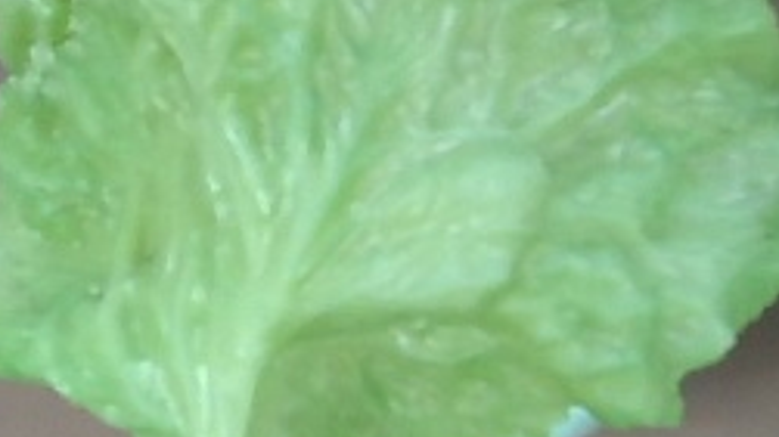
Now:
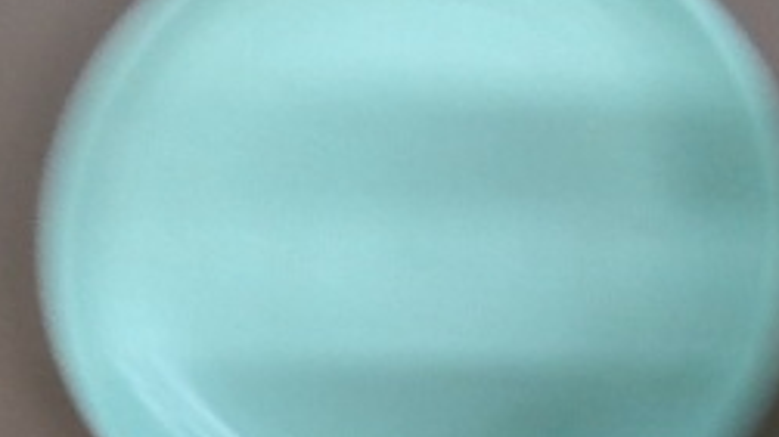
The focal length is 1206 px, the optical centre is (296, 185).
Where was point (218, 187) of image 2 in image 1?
hidden
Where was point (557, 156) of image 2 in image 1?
hidden
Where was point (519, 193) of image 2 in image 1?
hidden
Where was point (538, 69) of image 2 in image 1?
hidden
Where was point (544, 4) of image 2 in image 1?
out of view
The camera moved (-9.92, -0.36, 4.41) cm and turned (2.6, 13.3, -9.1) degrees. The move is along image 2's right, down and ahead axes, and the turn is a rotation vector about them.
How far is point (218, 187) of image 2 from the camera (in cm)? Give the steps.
Match in image 1: hidden, so can't triangulate
Depth by eye: about 33.4 cm
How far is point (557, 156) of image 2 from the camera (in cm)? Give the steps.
Match in image 1: hidden, so can't triangulate
Depth by eye: about 33.6 cm
